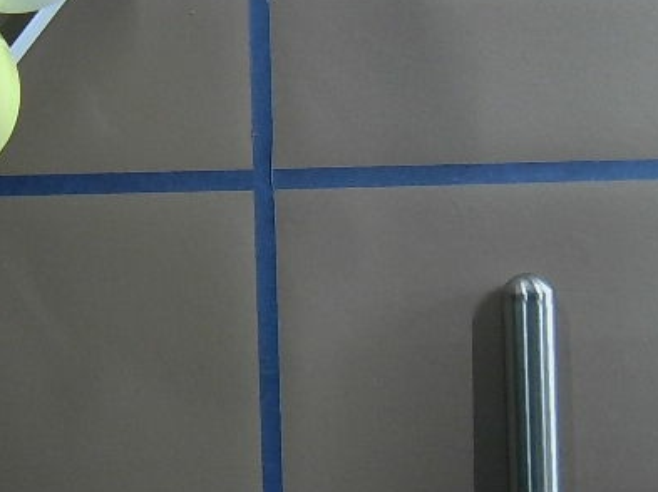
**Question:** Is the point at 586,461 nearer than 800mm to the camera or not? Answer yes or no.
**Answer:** yes

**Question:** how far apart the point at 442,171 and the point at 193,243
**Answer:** Estimated: 125mm.

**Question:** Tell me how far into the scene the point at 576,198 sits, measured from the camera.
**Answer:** 383mm, roughly.

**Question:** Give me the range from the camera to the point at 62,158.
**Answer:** Around 364mm.

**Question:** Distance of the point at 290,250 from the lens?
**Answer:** Estimated at 373mm.

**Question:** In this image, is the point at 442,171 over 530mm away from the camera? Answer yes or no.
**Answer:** no

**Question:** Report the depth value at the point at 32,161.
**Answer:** That's 363mm.

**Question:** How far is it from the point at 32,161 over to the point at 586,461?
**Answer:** ~305mm

